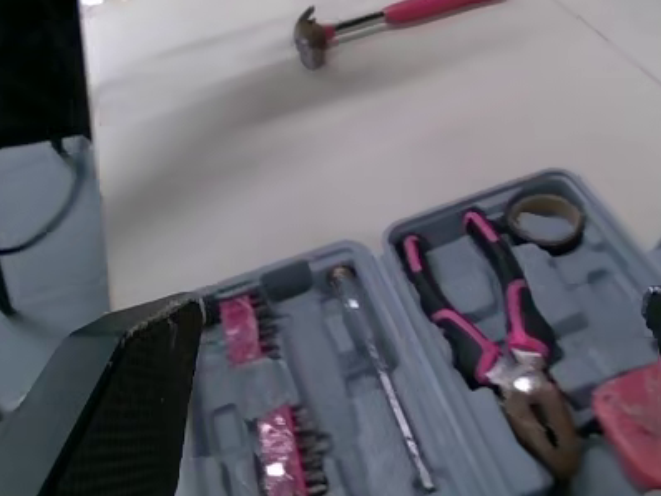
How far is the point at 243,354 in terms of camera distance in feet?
1.10

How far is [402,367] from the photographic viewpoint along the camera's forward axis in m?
0.31

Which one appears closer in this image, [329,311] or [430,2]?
[329,311]

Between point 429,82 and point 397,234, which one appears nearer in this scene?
point 397,234

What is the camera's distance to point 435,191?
40.4cm

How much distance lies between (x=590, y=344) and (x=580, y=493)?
0.07 m

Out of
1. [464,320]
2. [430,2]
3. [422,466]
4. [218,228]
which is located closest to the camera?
[422,466]

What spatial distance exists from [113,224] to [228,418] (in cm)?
18.7

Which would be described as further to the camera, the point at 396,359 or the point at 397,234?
the point at 397,234

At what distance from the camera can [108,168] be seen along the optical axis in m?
0.49

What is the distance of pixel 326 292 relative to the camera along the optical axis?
366 mm

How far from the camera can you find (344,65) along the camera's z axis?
0.52 meters

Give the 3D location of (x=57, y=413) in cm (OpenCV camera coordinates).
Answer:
(-2.7, 1.6, 6.4)

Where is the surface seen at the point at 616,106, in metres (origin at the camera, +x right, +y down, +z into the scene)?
(0.192, -0.095, 0.424)

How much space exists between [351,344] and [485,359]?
2.76 inches

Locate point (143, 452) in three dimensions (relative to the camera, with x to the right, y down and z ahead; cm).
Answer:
(-2.2, 2.4, 7.5)

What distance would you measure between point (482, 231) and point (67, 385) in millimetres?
308

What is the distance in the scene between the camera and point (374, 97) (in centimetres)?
48.3

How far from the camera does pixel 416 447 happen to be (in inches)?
11.22

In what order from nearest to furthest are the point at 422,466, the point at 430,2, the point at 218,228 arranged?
the point at 422,466 < the point at 218,228 < the point at 430,2

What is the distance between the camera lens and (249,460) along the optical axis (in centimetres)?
29.7

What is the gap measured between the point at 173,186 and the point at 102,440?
409mm

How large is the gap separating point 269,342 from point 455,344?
0.10 m
